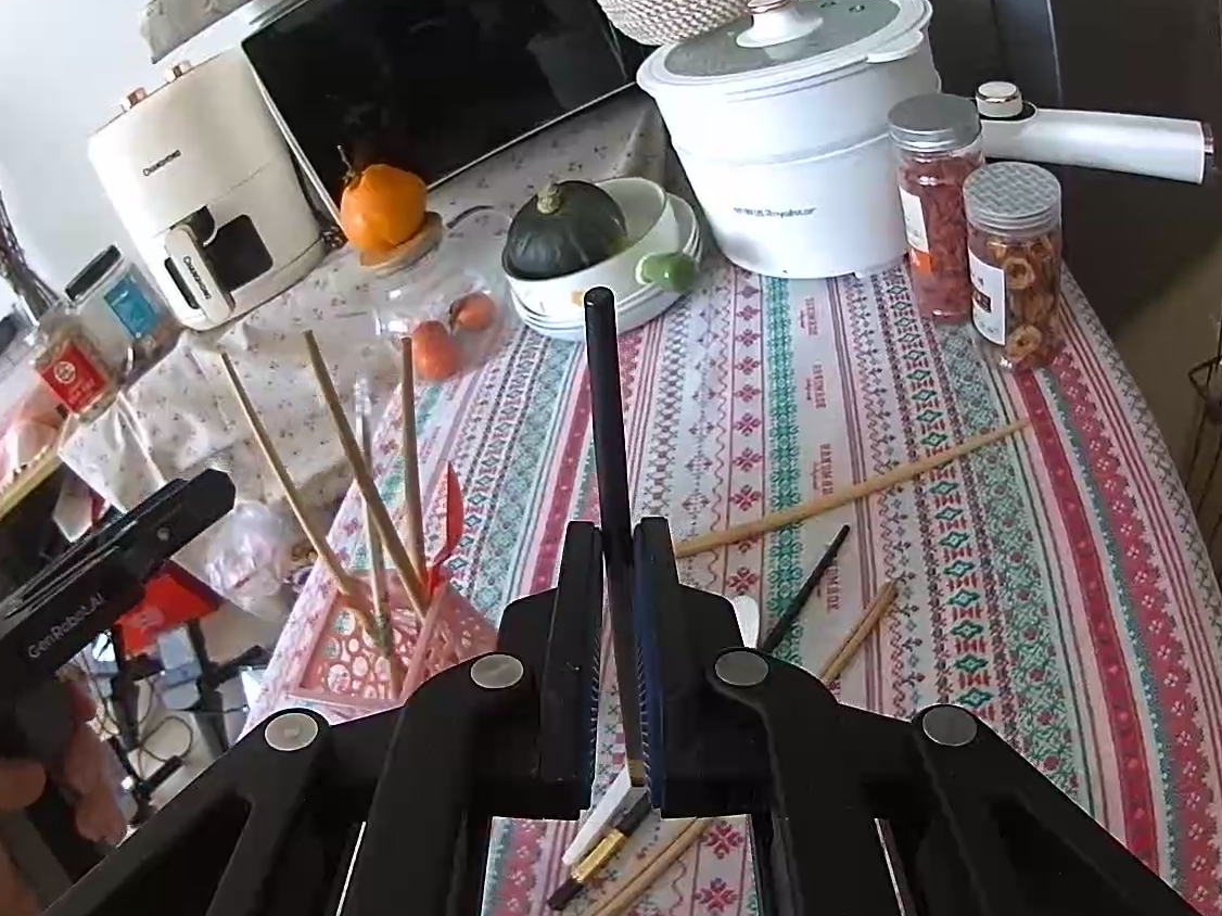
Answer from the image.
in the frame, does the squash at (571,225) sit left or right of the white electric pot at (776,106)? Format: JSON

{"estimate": "left"}

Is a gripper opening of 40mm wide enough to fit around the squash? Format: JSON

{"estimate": false}

